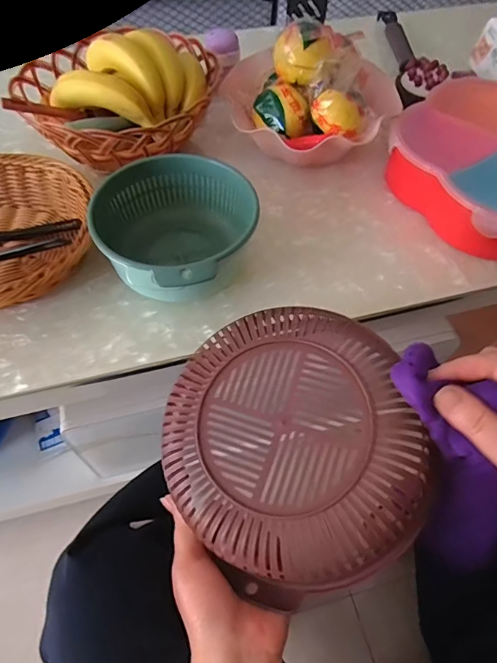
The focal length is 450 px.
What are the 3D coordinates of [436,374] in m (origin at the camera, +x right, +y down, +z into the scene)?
(0.117, 0.027, 0.279)

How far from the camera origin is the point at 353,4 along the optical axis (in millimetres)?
1502

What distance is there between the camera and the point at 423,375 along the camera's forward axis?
0.270 meters

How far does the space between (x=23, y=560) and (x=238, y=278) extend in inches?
25.39

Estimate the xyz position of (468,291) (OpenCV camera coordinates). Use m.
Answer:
(0.241, -0.043, 0.488)

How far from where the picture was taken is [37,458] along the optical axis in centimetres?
72.7

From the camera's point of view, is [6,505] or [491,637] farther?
[6,505]

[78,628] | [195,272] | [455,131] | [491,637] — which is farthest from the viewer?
[455,131]

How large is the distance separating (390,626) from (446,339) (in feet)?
1.453

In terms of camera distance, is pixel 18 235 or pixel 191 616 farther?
pixel 18 235

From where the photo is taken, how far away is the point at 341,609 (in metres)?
0.712

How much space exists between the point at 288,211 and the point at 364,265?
0.395 ft

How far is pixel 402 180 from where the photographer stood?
54.7 centimetres

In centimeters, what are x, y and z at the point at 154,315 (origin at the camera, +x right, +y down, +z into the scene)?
(-9.7, -1.7, 46.0)

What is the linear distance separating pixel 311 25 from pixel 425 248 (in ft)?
0.946

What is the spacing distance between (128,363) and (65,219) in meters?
0.202

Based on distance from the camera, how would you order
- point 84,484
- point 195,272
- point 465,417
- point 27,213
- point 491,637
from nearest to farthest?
point 465,417, point 195,272, point 491,637, point 27,213, point 84,484

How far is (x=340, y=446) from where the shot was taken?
27.8 cm

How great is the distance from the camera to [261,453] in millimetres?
288

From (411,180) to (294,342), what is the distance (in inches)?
13.25

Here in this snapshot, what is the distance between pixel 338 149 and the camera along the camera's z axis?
542 millimetres

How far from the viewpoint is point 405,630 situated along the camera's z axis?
66.8 centimetres

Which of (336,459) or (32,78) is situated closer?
(336,459)
